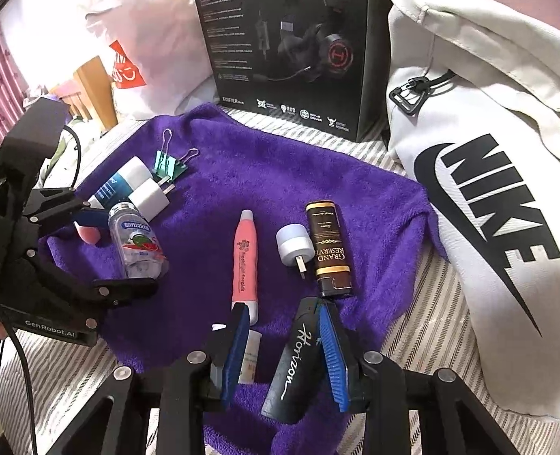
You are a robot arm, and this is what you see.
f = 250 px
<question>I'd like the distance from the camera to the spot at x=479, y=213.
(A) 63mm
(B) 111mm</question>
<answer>(B) 111mm</answer>
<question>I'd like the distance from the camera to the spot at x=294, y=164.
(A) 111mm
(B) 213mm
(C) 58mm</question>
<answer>(B) 213mm</answer>
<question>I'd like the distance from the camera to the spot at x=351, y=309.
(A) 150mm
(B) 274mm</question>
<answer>(A) 150mm</answer>
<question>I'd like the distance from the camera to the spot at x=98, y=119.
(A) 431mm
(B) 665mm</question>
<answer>(B) 665mm</answer>
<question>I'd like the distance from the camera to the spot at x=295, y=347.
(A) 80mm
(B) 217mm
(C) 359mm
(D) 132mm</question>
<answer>(D) 132mm</answer>
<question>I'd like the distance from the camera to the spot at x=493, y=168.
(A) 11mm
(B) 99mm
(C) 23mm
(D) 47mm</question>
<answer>(B) 99mm</answer>
